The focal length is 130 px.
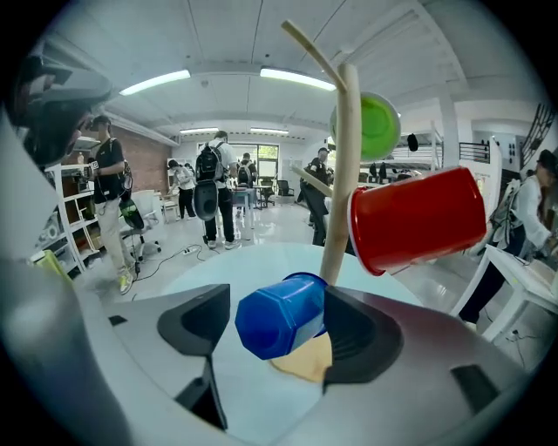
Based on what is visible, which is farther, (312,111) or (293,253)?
(312,111)

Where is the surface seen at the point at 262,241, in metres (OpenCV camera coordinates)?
(-0.250, 0.351, 2.195)

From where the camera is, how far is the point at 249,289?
27.8 centimetres

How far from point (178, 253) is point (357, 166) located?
7.266ft

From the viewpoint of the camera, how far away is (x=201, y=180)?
1.394 metres

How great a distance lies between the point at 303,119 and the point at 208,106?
8.955ft

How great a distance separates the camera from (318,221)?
3.472ft

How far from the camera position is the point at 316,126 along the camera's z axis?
3.626 m

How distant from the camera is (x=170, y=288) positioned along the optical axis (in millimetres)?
248

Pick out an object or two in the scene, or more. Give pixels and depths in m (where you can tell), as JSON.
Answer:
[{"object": "blue cup", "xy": [282, 314]}, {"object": "trunk", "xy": [345, 173], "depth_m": 0.100}, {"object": "red cup", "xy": [415, 217]}]

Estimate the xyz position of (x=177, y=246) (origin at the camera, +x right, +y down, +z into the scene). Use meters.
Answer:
(-1.617, 0.407, 1.816)

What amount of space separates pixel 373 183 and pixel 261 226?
2553mm

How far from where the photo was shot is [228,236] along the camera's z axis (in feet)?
5.894

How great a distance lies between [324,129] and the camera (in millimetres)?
3704

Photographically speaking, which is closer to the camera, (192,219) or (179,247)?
(179,247)

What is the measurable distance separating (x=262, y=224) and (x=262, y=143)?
3.631 meters

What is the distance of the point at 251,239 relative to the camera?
226.8cm
